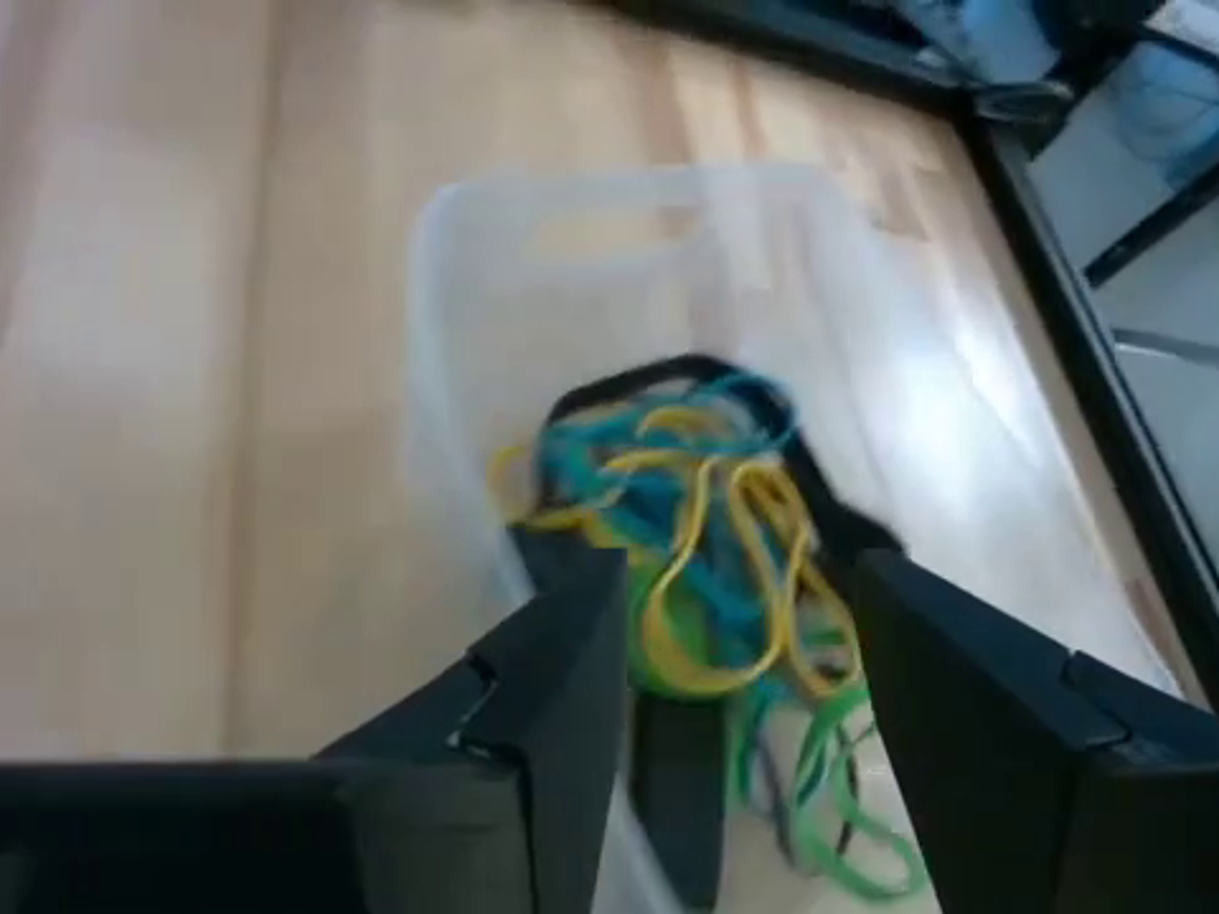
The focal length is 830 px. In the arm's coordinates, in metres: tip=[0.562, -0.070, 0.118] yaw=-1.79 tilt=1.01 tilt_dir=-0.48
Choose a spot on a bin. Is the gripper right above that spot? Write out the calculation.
Bin: pixel (473, 283)
Going straight down, the gripper lands at: (537, 787)
Error right in the image ~ -0.040 m
Error up in the image ~ 0.152 m
Image right, in the arm's axes = (cos(yaw), sin(yaw)) = (cos(-1.79), sin(-1.79)) = (-0.217, -0.976)
Image up, in the arm's axes = (-sin(yaw), cos(yaw)) = (0.976, -0.217)
Move = error right * image right + error up * image up = -0.040 * (-0.217, -0.976) + 0.152 * (0.976, -0.217) = (0.157, 0.006) m
New position = tip + move = (0.562, -0.070) + (0.157, 0.006) = (0.719, -0.064) m
Length of the move = sqrt(0.157**2 + 0.006**2) = 0.157 m
Lined up (within 0.02 m)? 0.157 >= 0.02, so no
